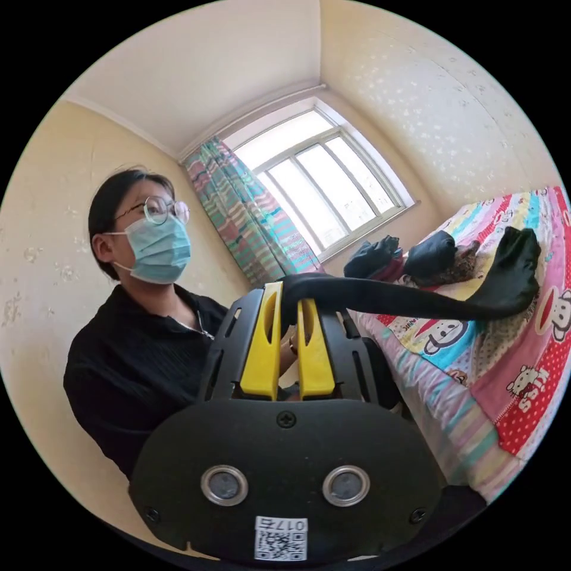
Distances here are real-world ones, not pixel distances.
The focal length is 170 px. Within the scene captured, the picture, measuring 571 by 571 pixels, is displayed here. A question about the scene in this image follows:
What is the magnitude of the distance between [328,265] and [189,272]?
1281mm

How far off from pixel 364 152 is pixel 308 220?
1170 mm

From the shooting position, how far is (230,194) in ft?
4.683

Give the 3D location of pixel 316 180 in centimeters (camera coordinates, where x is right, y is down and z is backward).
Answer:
(35.1, -127.6, -165.5)

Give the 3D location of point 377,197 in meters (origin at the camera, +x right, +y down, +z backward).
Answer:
(1.097, -1.123, -1.637)

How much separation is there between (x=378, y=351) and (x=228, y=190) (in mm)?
1772

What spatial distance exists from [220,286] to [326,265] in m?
1.054

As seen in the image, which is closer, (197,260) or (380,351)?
(380,351)

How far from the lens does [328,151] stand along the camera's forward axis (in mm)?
1569

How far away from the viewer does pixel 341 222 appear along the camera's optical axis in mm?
1689

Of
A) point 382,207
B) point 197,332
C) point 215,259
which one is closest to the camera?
point 197,332

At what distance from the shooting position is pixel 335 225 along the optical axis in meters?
1.737

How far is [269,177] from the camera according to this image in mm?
1697

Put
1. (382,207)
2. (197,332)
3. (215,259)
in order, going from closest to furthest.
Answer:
(197,332) → (215,259) → (382,207)

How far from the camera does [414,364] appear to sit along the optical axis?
0.368 meters

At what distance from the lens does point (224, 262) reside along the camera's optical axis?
4.715 feet

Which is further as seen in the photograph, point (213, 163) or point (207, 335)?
point (213, 163)

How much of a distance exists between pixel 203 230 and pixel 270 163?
1.158 m

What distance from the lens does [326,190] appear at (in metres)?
1.665

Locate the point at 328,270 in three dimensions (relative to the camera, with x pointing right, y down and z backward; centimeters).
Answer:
(43.6, -22.2, -167.6)

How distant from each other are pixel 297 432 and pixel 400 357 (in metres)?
0.571

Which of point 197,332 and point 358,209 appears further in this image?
point 358,209

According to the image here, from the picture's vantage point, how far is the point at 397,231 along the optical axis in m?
1.471
